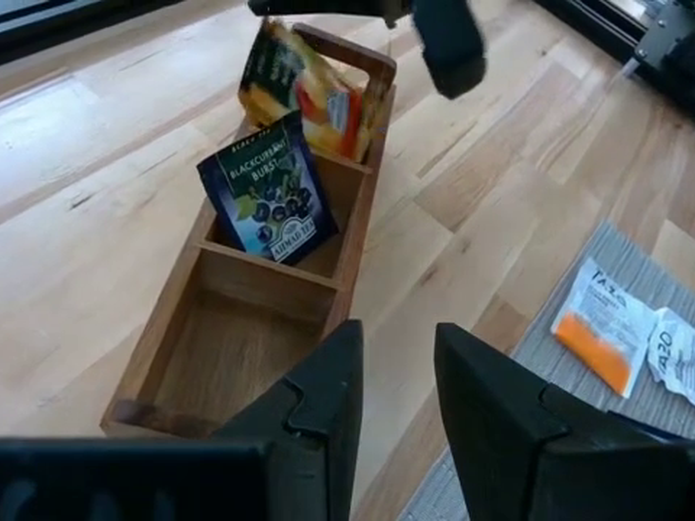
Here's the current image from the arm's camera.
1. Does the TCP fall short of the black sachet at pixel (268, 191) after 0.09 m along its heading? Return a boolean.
True
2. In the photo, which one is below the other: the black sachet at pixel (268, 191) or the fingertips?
The fingertips appear below the black sachet at pixel (268, 191) in the photo.
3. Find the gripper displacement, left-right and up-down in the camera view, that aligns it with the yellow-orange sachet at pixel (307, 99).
Move 0.043 m to the left and 0.053 m up to align with the yellow-orange sachet at pixel (307, 99).
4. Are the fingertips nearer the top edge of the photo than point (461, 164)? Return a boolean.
False.
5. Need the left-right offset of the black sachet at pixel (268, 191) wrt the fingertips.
0.059 m to the left or so.
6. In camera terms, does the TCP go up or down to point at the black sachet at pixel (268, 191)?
Camera frame says up.
